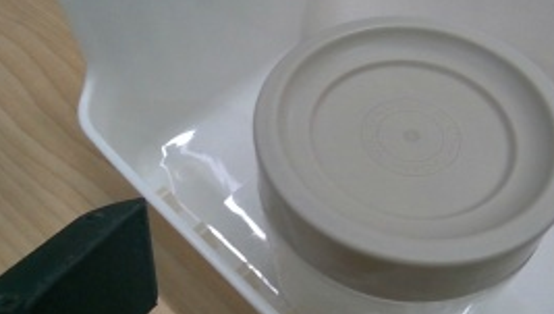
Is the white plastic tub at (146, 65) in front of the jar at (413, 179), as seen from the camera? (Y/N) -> N
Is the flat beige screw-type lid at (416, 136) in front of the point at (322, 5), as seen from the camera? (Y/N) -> Y
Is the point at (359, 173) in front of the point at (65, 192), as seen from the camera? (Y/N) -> Y
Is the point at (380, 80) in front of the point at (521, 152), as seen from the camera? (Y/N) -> N
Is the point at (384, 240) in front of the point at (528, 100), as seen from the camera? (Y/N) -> Y
